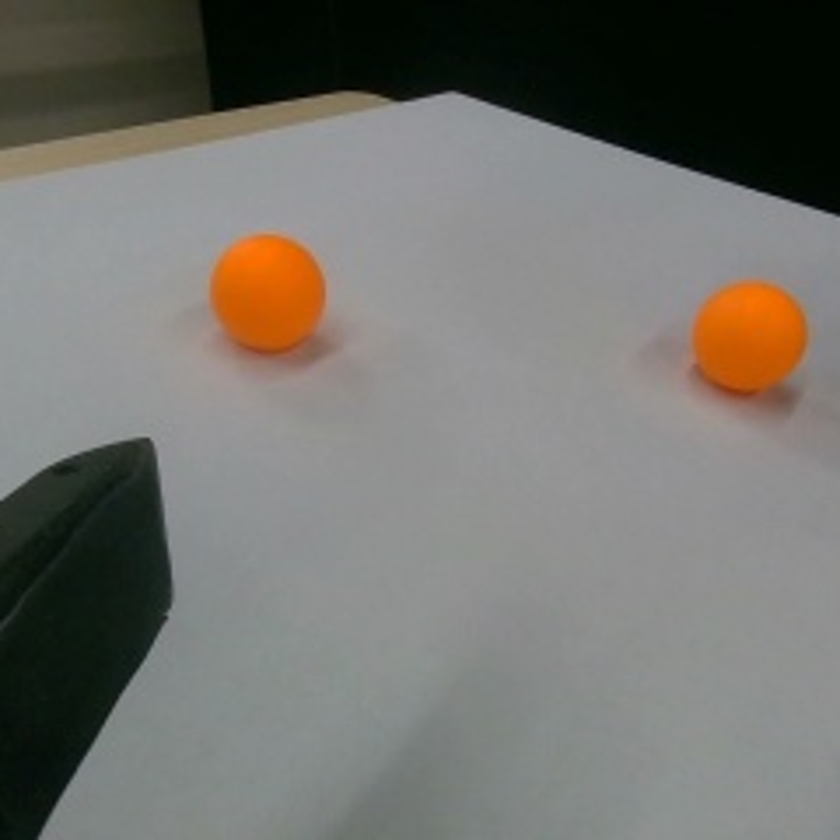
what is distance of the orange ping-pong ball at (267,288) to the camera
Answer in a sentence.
The picture puts the orange ping-pong ball at (267,288) at a depth of 25.5 cm.

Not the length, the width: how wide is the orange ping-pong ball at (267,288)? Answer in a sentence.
The orange ping-pong ball at (267,288) is roughly 3.8 cm across.

